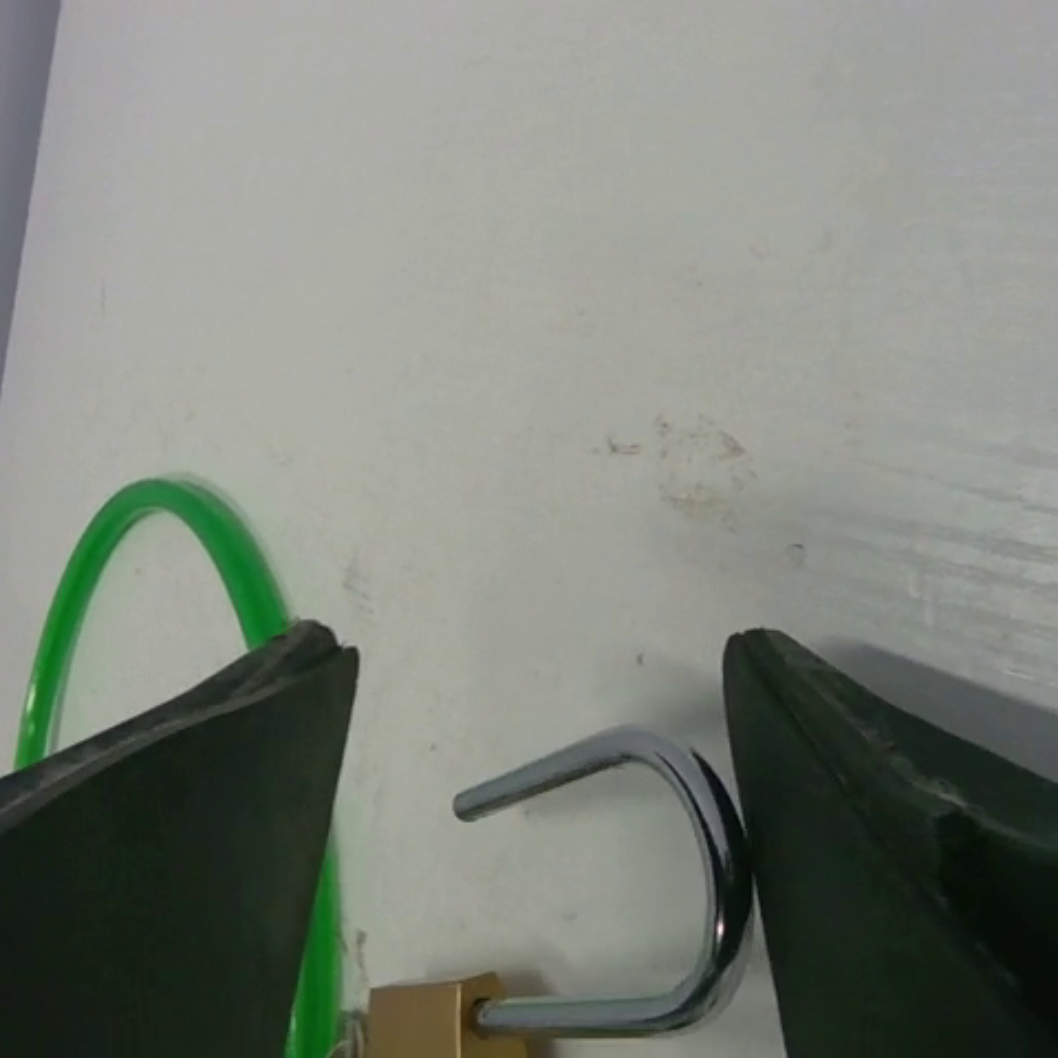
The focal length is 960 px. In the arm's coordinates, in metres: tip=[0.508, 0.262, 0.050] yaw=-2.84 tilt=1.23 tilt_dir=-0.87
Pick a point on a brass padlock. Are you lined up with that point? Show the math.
Brass padlock: pixel (472, 1008)
Where the gripper would land if lowered straight down: (690, 652)
Error right in the image: about -0.051 m
Error up in the image: about -0.070 m
Image right, in the arm's axes = (cos(yaw), sin(yaw)) = (cos(-2.84), sin(-2.84)) = (-0.955, -0.297)
Image up, in the arm's axes = (-sin(yaw), cos(yaw)) = (0.297, -0.955)
Move = error right * image right + error up * image up = -0.051 * (-0.955, -0.297) + (-0.070) * (0.297, -0.955) = (0.028, 0.082) m
Target = tip + move = (0.508, 0.262) + (0.028, 0.082) = (0.536, 0.344) m
Length of the move = sqrt(0.028^2 + 0.082^2) = 0.087 m
Lined up (within 0.02 m)? 0.087 >= 0.02, so no
